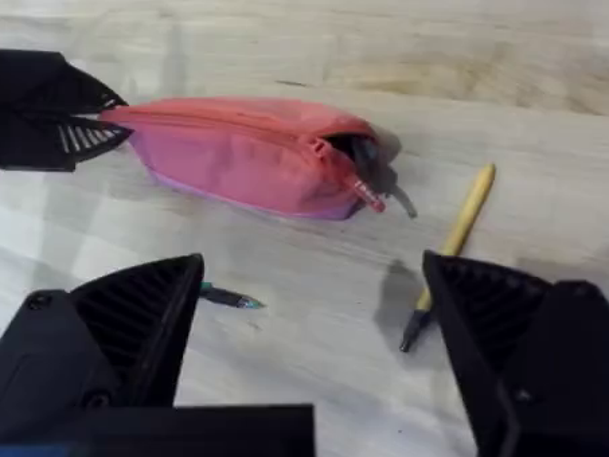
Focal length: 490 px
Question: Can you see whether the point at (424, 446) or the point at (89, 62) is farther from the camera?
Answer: The point at (89, 62)

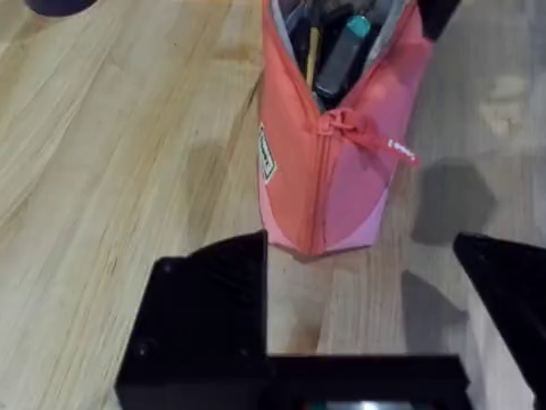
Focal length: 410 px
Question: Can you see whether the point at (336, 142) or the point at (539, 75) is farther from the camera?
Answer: The point at (539, 75)

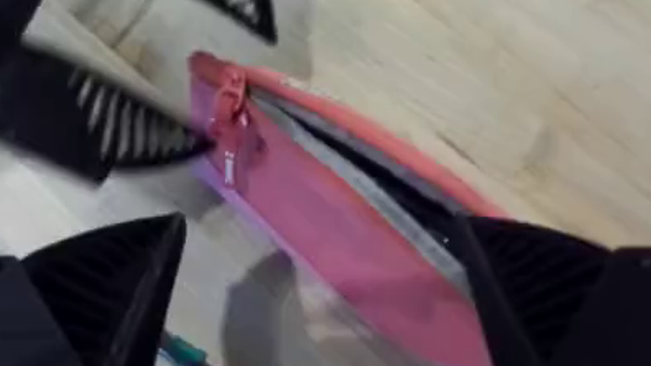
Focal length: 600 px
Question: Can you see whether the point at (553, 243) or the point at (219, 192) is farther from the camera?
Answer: The point at (219, 192)

